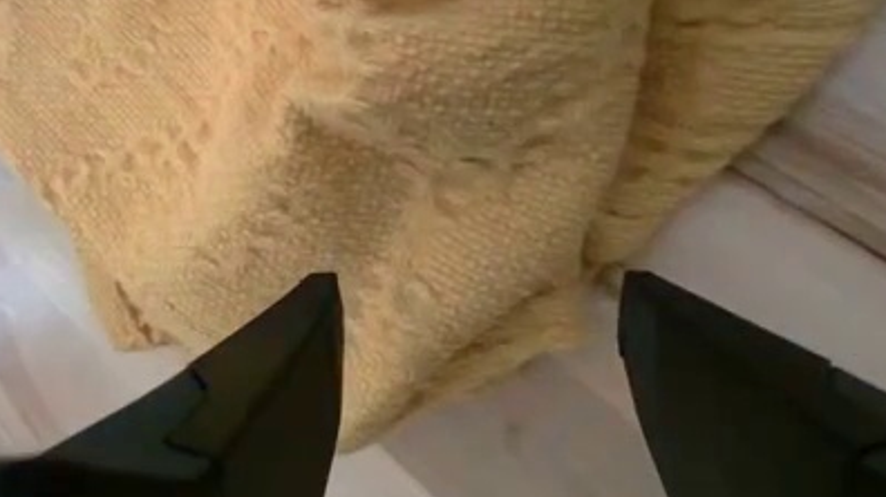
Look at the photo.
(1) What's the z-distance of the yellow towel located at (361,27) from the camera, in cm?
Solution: 11.9
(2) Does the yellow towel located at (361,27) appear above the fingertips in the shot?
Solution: yes
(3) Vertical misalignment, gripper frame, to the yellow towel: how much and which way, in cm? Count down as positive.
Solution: -3.8
